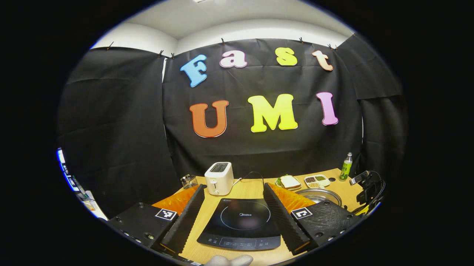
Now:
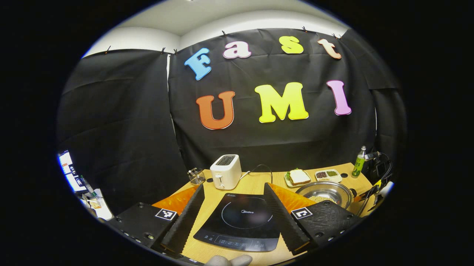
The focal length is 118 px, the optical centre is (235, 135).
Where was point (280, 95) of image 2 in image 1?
[272, 106]
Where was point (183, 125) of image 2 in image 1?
[175, 131]
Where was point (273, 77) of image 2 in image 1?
[265, 88]
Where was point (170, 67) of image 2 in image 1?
[165, 71]
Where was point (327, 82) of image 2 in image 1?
[317, 94]
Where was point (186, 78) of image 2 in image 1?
[180, 84]
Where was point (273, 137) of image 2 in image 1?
[263, 146]
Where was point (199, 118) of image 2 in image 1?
[191, 126]
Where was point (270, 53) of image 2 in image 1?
[265, 64]
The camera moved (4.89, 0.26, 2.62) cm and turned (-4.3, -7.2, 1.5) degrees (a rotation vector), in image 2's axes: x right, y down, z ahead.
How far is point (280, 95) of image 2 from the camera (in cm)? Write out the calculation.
In image 1: (272, 106)
Lens distortion: too large to triangulate
Depth ~ 72.8 cm
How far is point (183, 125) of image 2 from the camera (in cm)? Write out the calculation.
In image 1: (175, 131)
Lens distortion: too large to triangulate
Depth ~ 90.8 cm
